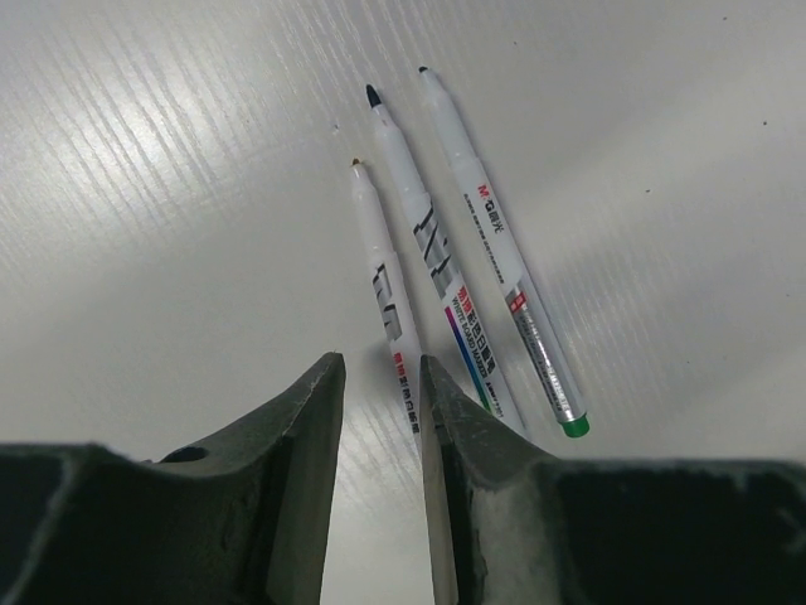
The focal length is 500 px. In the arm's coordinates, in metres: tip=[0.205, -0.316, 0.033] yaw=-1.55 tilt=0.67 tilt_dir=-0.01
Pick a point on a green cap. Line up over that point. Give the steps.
Green cap: pixel (574, 429)
Spot straight below the gripper: (404, 350)
Error right in the picture ≈ 0.059 m
Error up in the picture ≈ -0.028 m
Picture right, in the arm's axes = (cos(yaw), sin(yaw)) = (cos(-1.55), sin(-1.55)) = (0.021, -1.000)
Picture up, in the arm's axes = (-sin(yaw), cos(yaw)) = (1.000, 0.021)
Move = error right × picture right + error up × picture up = 0.059 × (0.021, -1.000) + (-0.028) × (1.000, 0.021) = (-0.027, -0.060) m
Goal = tip + move = (0.205, -0.316) + (-0.027, -0.060) = (0.178, -0.376) m
Length of the move = √((-0.027)² + (-0.060)²) = 0.066 m
Lined up to begin with (within 0.02 m)? 0.066 ≥ 0.02, so no
